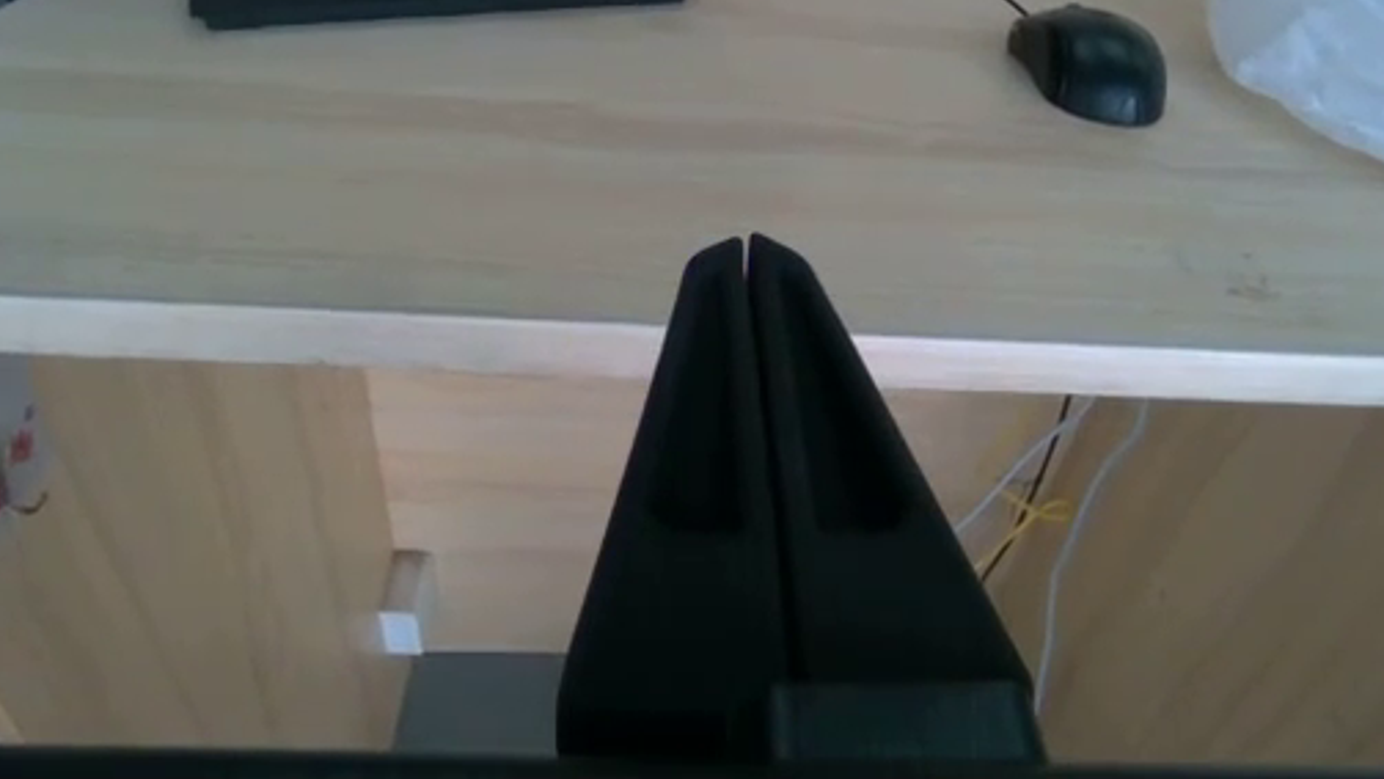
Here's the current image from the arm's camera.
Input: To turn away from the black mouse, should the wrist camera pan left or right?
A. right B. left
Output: B
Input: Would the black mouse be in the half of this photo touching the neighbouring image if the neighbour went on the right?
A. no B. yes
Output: B
